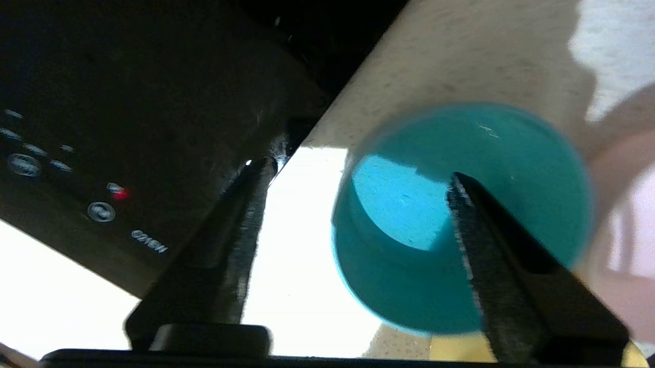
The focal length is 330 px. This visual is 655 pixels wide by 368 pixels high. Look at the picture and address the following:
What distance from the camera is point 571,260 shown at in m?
0.154

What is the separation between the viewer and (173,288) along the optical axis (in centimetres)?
7.3

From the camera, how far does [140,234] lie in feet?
0.634

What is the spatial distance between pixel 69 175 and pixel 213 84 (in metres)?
0.097

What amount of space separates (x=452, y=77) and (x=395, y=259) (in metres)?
0.105

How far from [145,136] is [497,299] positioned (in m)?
0.175

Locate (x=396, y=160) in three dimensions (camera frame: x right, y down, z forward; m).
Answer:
(0.037, -0.014, 0.182)

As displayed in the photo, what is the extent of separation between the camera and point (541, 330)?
0.068 m

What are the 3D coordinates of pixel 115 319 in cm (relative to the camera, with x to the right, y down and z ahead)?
(-13.5, 8.5, 21.0)

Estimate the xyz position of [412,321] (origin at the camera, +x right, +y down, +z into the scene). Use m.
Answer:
(0.041, 0.066, 0.162)

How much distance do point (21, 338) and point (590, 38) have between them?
0.380 metres

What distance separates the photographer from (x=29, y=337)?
216 mm

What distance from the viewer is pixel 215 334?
6.1 cm

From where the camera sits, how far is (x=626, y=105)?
0.585 feet

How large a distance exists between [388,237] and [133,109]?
0.505 ft

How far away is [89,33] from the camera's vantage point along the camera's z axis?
160 mm

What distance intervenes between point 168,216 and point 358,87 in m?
0.128

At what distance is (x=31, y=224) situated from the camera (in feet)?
0.630
